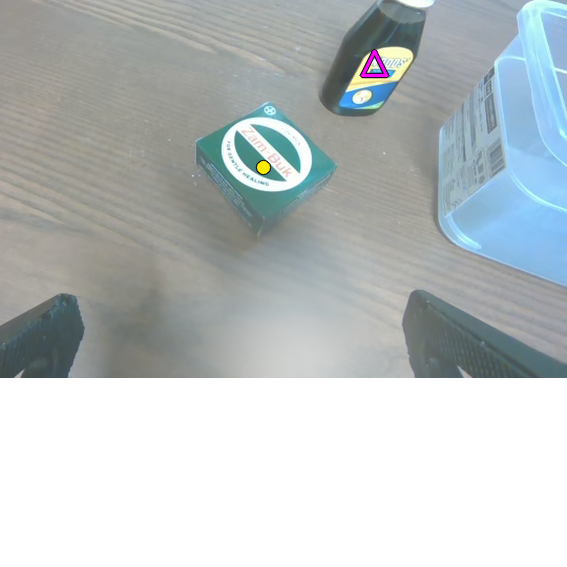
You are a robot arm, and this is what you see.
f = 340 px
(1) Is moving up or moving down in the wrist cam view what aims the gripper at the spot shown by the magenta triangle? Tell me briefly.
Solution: Up, in its own frame.
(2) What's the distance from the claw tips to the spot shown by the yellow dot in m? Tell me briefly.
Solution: Estimated at 0.120 metres.
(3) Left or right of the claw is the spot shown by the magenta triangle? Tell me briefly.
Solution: Right, I think.
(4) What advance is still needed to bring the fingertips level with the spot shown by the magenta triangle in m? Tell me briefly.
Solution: 0.172 metres forward.
